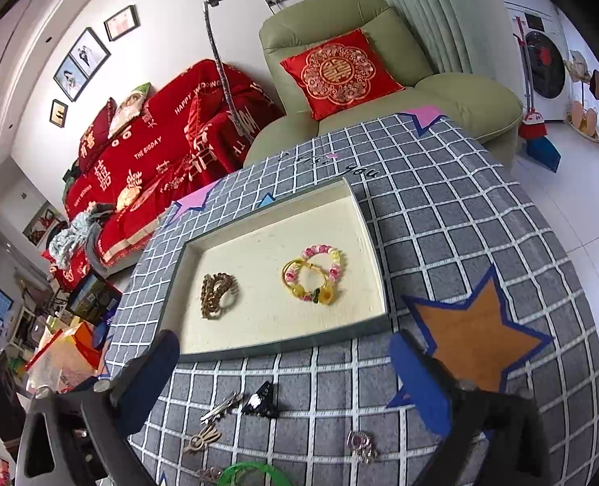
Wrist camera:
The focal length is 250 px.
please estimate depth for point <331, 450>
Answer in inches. 5.9
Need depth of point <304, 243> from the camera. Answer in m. 0.320
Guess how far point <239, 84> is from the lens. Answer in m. 1.292
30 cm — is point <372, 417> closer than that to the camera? yes
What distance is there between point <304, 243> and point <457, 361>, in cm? 22.5
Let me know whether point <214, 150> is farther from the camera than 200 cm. no
